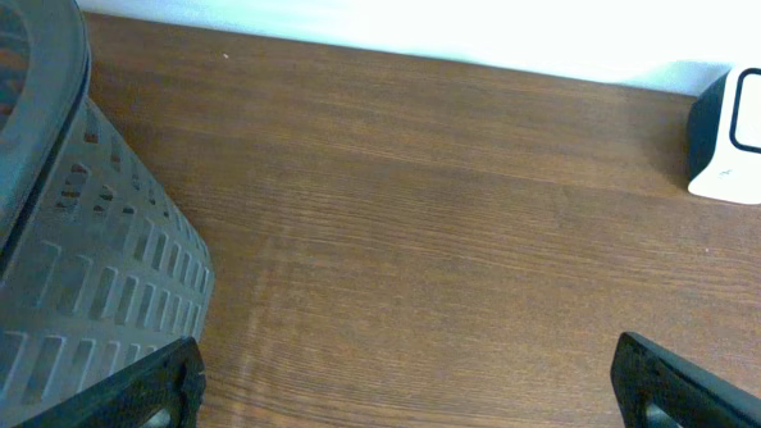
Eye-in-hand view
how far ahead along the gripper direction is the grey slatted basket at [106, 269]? 11.4 cm
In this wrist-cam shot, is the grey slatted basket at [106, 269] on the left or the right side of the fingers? left
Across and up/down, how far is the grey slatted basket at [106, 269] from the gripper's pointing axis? left by 16.3 cm / down by 5.3 cm
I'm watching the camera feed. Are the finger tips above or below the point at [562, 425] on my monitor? above
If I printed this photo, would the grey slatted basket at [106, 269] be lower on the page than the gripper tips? no
